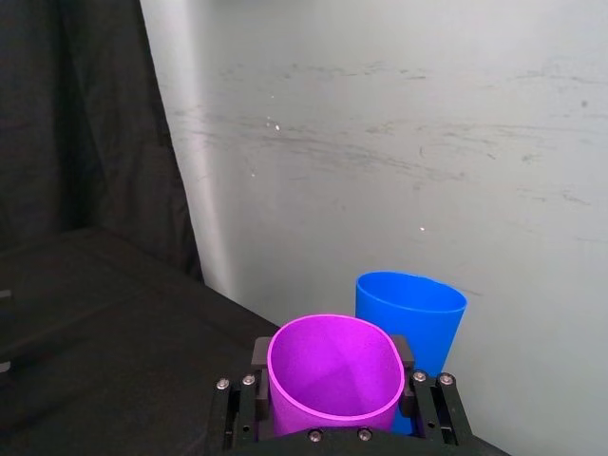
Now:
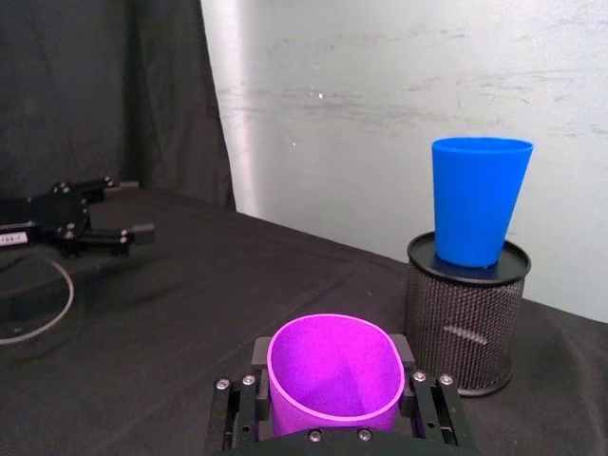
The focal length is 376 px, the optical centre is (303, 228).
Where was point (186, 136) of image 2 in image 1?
[136, 166]
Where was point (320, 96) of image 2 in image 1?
[277, 128]
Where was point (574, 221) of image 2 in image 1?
[543, 290]
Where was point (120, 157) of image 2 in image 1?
[56, 196]
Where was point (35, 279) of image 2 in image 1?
out of view
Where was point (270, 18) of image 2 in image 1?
[223, 40]
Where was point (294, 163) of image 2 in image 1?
[253, 196]
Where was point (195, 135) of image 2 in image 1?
[145, 165]
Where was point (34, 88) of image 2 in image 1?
out of view
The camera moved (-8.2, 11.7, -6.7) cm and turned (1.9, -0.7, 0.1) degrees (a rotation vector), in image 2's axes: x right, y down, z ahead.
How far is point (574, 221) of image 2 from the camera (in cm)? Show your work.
Match in image 1: (543, 290)
Lens distortion: small
Without the rotation = (543, 290) rotated by (-1.9, 0.7, -0.1) degrees = (551, 303)
Disparity in y = 303 - 221 = 82 px
Pixels from centre = 303 - 228 = 75 px
Depth = (focal length * move down - pixels from centre * move ahead) / disparity = (376 * 11.7 - 75 * (-6.7)) / 82 = (4399.2 - (-502.5)) / 82 = 4901.7 / 82 = 59.8 cm
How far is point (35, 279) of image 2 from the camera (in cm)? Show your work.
Match in image 1: out of view, so can't triangulate
Depth ~ 45.8 cm
